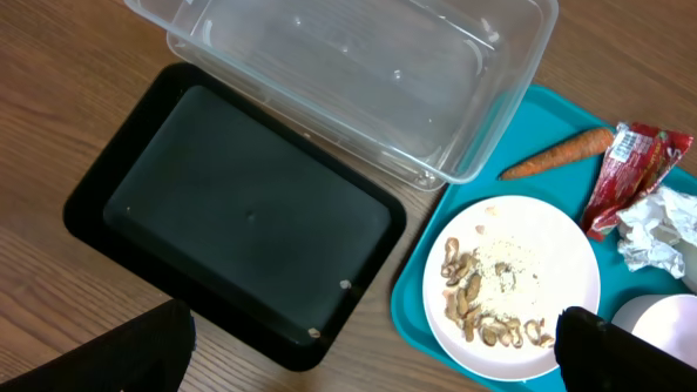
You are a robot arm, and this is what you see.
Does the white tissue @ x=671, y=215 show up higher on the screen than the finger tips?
Yes.

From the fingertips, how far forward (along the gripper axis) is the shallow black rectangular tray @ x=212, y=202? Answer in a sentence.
That'd be 26.3 centimeters.

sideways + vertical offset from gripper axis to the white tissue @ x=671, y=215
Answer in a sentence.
It's 29.1 centimeters right and 11.7 centimeters down.

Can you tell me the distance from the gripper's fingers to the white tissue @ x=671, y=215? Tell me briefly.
Approximately 40.1 centimeters.

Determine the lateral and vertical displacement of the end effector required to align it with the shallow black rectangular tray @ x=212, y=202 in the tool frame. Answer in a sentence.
Move 16.3 centimeters left and 10.9 centimeters down.

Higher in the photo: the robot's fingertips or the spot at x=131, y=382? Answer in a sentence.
In the photo, the robot's fingertips appear higher than the spot at x=131, y=382.

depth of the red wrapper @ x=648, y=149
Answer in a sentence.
It's 39.5 centimeters away.

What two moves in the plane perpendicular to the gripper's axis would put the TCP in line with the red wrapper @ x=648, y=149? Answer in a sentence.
Move the gripper 28.5 centimeters right and 6.7 centimeters down.

